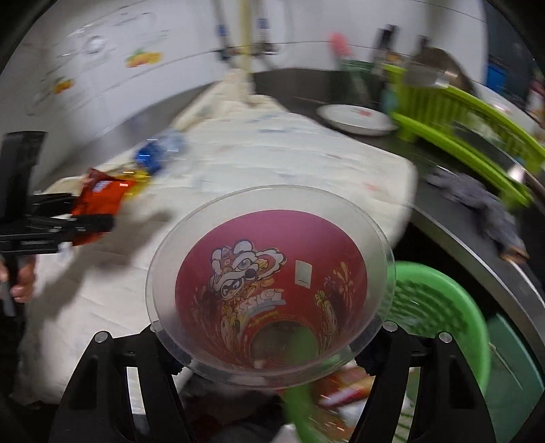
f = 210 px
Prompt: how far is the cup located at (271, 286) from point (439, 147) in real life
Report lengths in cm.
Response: 47.3 cm

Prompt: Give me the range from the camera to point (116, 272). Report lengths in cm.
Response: 21.5 cm

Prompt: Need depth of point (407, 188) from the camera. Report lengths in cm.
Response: 25.3 cm

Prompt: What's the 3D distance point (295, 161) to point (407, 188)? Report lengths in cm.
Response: 18.2 cm

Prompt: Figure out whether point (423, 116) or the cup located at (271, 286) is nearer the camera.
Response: the cup located at (271, 286)

